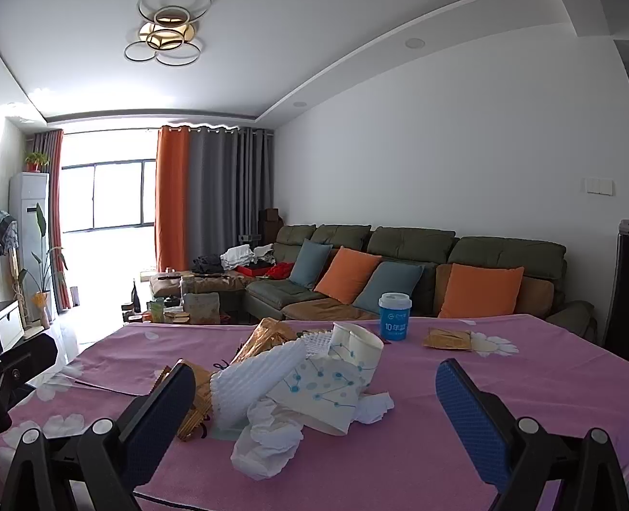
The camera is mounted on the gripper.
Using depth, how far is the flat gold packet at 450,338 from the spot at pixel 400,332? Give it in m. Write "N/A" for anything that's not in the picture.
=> The real-world distance between the flat gold packet at 450,338 and the spot at pixel 400,332 is approximately 0.09 m.
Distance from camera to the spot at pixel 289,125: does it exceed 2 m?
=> Yes.
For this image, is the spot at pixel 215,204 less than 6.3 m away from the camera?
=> Yes.
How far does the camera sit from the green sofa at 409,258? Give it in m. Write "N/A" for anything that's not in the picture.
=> Seen from the camera, the green sofa at 409,258 lies at a depth of 1.88 m.
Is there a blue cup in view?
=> Yes.
